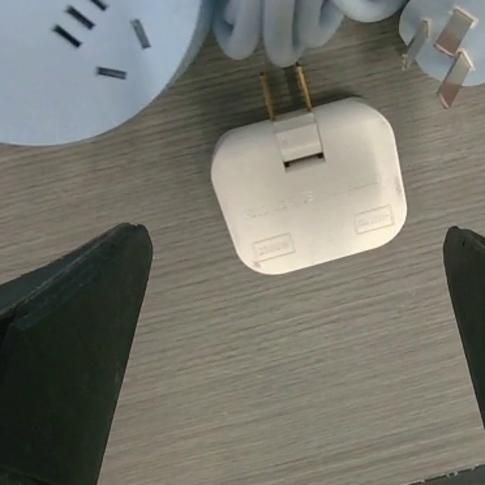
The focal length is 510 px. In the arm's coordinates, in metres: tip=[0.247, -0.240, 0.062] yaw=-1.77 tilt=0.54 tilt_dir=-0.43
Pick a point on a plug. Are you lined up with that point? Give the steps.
Plug: at (464, 21)
Spot straight below the gripper: (284, 195)
Offset right in the image ≈ 0.051 m
Offset up in the image ≈ 0.060 m
Image right, in the arm's axes = (cos(yaw), sin(yaw)) = (cos(-1.77), sin(-1.77)) = (-0.198, -0.980)
Image up, in the arm's axes = (-sin(yaw), cos(yaw)) = (0.980, -0.198)
Move = offset right × image right + offset up × image up = 0.051 × (-0.198, -0.980) + 0.060 × (0.980, -0.198) = (0.049, -0.062) m
Target = tip + move = (0.247, -0.240) + (0.049, -0.062) = (0.296, -0.302) m
Length of the move = √(0.049² + (-0.062)²) = 0.079 m
Lined up (within 0.02 m)? 0.079 ≥ 0.02, so no
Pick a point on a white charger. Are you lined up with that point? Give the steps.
White charger: at (308, 179)
Spot straight below the gripper: (284, 195)
Offset right in the image ≈ 0.009 m
Offset up in the image ≈ 0.006 m
Image right, in the arm's axes = (cos(yaw), sin(yaw)) = (cos(-1.77), sin(-1.77)) = (-0.198, -0.980)
Image up, in the arm's axes = (-sin(yaw), cos(yaw)) = (0.980, -0.198)
Move = offset right × image right + offset up × image up = 0.009 × (-0.198, -0.980) + 0.006 × (0.980, -0.198) = (0.004, -0.010) m
Target = tip + move = (0.247, -0.240) + (0.004, -0.010) = (0.251, -0.250) m
Length of the move = √(0.004² + (-0.010)²) = 0.011 m
Lined up (within 0.02 m)? 0.011 < 0.02, so yes
